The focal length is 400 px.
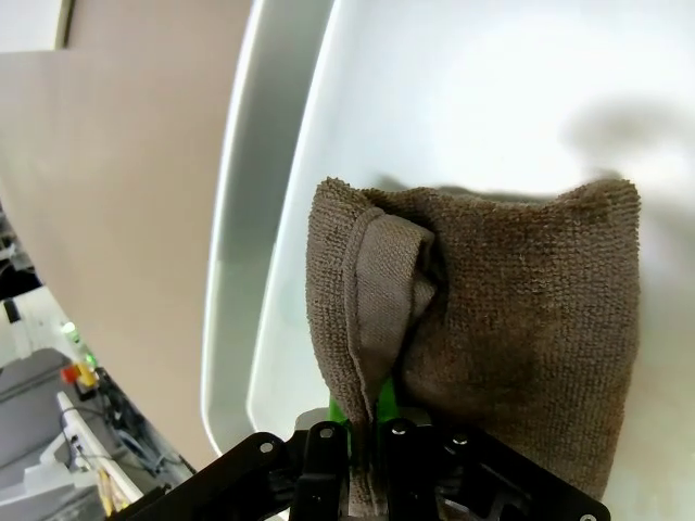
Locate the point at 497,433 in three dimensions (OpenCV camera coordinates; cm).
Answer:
(4.9, 4.9, 10.8)

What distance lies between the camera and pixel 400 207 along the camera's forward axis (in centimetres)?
11.4

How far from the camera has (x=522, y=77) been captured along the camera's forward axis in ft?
0.320

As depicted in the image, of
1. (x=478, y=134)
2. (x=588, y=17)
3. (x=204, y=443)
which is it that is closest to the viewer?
(x=588, y=17)

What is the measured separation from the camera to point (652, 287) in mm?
90

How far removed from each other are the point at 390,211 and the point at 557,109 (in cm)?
5.9

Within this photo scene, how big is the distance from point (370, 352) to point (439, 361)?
0.021m

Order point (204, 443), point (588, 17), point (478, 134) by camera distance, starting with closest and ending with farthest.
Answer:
1. point (588, 17)
2. point (478, 134)
3. point (204, 443)

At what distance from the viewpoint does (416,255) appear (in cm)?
10.6

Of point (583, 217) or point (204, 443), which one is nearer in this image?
point (583, 217)

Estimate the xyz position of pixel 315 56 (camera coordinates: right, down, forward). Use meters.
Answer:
(-0.008, -0.079, 0.131)

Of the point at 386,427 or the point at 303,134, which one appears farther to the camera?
the point at 303,134

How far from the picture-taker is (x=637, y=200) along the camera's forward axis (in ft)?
0.279

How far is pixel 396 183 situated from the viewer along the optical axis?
0.133 meters

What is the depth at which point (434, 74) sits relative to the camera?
0.114 metres

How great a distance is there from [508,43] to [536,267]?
66mm

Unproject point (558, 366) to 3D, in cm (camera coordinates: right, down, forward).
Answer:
(6.0, 2.6, 9.5)

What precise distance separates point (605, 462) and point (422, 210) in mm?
102

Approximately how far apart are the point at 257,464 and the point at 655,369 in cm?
12.2

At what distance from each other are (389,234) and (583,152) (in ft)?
0.204

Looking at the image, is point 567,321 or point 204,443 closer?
point 567,321

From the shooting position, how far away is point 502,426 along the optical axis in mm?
107

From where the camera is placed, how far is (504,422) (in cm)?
10.7
